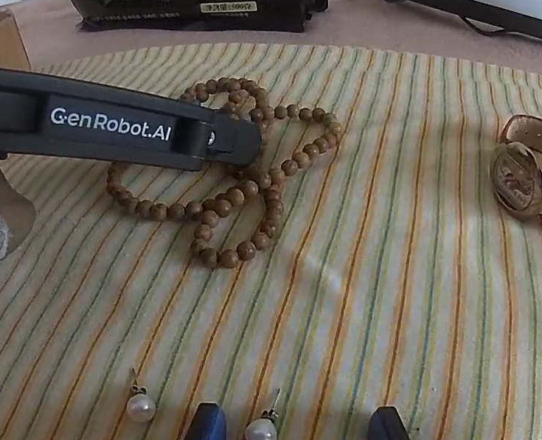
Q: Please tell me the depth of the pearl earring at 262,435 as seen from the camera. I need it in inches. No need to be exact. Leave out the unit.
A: 4
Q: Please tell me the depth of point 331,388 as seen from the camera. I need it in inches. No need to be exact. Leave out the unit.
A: 5
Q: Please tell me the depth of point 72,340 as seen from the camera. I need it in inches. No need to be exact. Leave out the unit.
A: 6
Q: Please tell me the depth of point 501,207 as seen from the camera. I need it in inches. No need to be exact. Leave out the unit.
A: 7
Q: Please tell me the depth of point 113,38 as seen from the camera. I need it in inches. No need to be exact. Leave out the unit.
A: 14
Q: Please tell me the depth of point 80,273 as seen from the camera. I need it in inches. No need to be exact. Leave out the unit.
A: 6
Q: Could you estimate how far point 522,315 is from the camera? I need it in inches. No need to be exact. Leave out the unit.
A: 5
